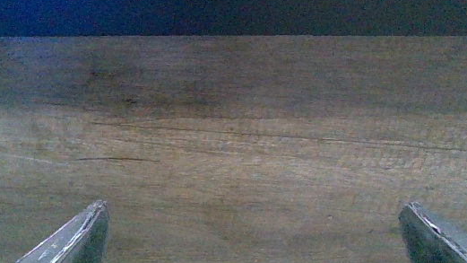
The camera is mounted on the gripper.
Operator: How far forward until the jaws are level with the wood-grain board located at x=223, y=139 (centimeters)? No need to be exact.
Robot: 17 centimeters ahead.
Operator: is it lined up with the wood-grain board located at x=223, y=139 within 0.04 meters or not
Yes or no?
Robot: no
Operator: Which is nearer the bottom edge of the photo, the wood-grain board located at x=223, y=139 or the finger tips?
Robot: The finger tips are closer to the bottom edge than the wood-grain board located at x=223, y=139.
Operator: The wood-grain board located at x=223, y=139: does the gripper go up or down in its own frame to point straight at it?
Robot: You'd move down.
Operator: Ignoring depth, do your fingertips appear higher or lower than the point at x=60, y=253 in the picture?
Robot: In the picture, the fingertips appear higher than the point at x=60, y=253.
